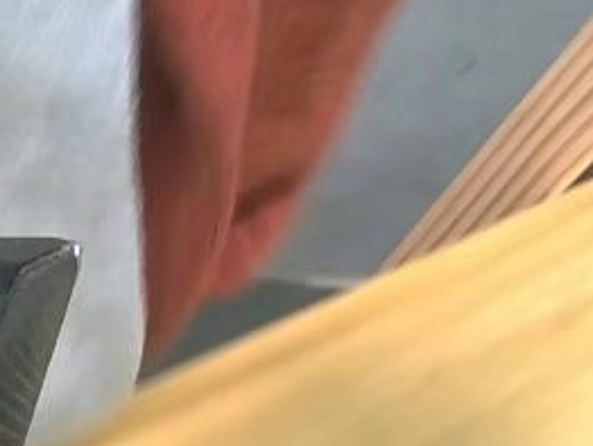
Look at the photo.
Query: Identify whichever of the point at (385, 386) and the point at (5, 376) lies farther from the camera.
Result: point at (385, 386)
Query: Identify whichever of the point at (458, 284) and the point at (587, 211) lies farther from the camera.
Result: point at (587, 211)
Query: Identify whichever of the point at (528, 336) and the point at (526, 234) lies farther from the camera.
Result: point at (526, 234)
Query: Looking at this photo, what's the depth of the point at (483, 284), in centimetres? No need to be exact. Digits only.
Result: 38
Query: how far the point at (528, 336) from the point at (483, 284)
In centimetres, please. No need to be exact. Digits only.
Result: 3
